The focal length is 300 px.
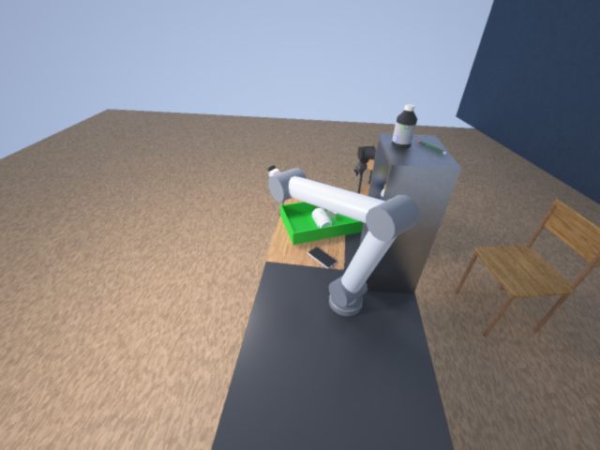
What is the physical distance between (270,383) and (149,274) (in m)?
1.905

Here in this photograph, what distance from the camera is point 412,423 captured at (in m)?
0.877

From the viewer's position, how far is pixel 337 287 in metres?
1.116

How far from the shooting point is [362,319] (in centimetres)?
115.9

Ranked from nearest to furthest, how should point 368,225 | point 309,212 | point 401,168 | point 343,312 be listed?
point 368,225 → point 401,168 → point 343,312 → point 309,212

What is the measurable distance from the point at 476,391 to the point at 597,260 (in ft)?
3.314

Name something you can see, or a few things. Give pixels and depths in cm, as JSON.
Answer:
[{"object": "jar", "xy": [322, 217], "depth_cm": 155.6}, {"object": "bottle", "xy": [405, 127], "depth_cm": 97.7}, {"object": "phone", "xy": [322, 257], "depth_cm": 142.1}]

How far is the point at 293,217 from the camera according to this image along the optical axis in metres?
1.681

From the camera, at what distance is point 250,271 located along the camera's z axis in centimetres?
251.3

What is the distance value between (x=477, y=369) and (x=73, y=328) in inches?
106.48

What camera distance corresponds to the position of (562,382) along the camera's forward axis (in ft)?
5.956

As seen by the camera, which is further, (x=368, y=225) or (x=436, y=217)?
(x=436, y=217)

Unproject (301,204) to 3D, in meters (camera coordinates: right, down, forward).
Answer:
(0.008, -0.115, 1.686)

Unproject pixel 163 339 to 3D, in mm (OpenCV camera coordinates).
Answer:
(-920, 775, 2001)

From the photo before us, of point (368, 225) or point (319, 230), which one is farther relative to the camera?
point (319, 230)

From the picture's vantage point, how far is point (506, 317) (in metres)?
2.187

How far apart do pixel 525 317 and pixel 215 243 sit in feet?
8.486

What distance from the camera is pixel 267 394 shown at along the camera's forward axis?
0.935 metres
